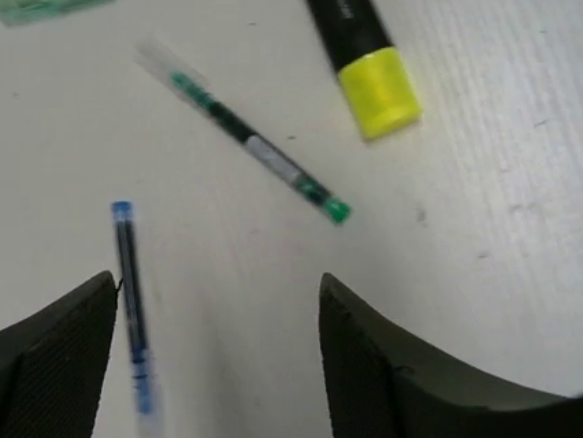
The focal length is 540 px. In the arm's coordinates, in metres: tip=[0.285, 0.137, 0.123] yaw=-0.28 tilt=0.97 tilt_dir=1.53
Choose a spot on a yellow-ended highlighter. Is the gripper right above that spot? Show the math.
Yellow-ended highlighter: pixel (364, 56)
Going straight down, the gripper lands at: (303, 271)
Error right in the picture ≈ 0.031 m
Error up in the picture ≈ 0.094 m
Picture right, in the arm's axes = (cos(yaw), sin(yaw)) = (cos(-0.28), sin(-0.28)) = (0.961, -0.276)
Picture up, in the arm's axes = (-sin(yaw), cos(yaw)) = (0.276, 0.961)
Move = error right × picture right + error up × picture up = 0.031 × (0.961, -0.276) + 0.094 × (0.276, 0.961) = (0.056, 0.082) m
Target = tip + move = (0.285, 0.137) + (0.056, 0.082) = (0.341, 0.219) m
Distance to move = √(0.056² + 0.082²) = 0.099 m
Lined up (within 0.02 m)? 0.099 ≥ 0.02, so no
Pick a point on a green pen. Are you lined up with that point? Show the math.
Green pen: pixel (158, 59)
Going straight down, the gripper lands at: (303, 271)
Error right in the picture ≈ -0.078 m
Error up in the picture ≈ 0.110 m
Picture right, in the arm's axes = (cos(yaw), sin(yaw)) = (cos(-0.28), sin(-0.28)) = (0.961, -0.276)
Picture up, in the arm's axes = (-sin(yaw), cos(yaw)) = (0.276, 0.961)
Move = error right × picture right + error up × picture up = -0.078 × (0.961, -0.276) + 0.110 × (0.276, 0.961) = (-0.045, 0.127) m
Target = tip + move = (0.285, 0.137) + (-0.045, 0.127) = (0.240, 0.264) m
Distance to move = √((-0.045)² + 0.127²) = 0.135 m
Lined up (within 0.02 m)? 0.135 ≥ 0.02, so no
